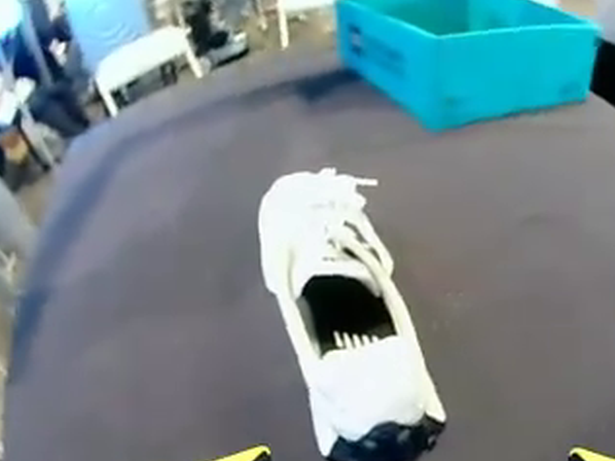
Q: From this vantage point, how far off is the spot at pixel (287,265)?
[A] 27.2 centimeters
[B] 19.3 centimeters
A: [A]
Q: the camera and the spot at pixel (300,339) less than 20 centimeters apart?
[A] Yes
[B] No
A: [B]
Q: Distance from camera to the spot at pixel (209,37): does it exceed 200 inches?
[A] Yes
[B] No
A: [B]
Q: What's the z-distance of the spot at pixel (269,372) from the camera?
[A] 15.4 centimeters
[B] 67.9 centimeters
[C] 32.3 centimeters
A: [C]
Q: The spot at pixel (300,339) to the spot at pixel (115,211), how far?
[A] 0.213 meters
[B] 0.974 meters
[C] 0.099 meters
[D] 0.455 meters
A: [D]
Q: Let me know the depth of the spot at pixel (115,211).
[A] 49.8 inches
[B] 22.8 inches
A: [B]
